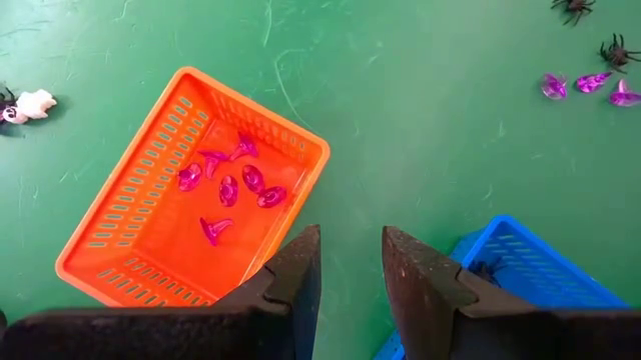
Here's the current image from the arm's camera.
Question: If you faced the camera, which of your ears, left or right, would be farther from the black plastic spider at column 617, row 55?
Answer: right

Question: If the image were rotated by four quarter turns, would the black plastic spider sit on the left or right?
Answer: right

